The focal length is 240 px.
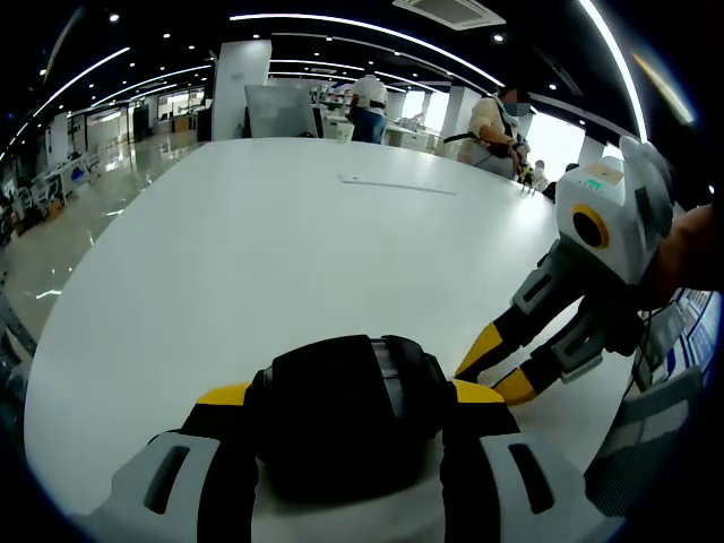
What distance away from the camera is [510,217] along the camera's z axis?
558 millimetres

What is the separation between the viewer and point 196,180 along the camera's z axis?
1.354 feet

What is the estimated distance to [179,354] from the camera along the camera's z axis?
0.142 m

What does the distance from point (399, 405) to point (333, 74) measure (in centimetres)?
701.6

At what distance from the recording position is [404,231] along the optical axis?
0.348m

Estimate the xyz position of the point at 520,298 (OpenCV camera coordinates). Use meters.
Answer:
(0.117, 0.016, 0.143)

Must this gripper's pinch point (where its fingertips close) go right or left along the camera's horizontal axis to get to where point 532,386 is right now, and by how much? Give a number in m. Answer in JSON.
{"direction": "right", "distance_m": 0.104}

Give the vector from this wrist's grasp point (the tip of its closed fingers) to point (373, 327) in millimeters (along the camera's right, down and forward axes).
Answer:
(10, -14, 86)

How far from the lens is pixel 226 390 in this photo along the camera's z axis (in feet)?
0.278

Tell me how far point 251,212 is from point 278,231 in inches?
2.92

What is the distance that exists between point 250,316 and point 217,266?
0.082 meters

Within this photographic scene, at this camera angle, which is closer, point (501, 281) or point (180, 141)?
point (501, 281)

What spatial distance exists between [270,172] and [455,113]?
598.8 centimetres

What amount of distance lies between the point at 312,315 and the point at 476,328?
16.1 centimetres

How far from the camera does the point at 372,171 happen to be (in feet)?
1.934

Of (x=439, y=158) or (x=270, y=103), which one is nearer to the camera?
(x=270, y=103)

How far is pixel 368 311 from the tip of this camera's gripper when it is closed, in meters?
0.103

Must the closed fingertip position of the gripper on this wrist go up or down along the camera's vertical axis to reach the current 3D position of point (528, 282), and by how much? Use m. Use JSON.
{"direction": "up", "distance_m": 0.054}

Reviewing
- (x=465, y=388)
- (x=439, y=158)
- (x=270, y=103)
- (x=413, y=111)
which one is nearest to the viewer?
(x=465, y=388)

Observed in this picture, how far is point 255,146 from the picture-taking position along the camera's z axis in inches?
27.78

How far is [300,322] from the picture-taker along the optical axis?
193 mm

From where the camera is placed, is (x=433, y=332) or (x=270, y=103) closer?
(x=433, y=332)

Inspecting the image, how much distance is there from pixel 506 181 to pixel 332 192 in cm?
125.5

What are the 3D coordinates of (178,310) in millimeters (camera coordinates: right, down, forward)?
(-163, 32, 172)

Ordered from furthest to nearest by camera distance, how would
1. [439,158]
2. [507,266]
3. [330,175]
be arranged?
[439,158] → [330,175] → [507,266]

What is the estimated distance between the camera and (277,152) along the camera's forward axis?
2.122 feet

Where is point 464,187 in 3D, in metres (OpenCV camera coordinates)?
(0.342, -0.285, 0.682)
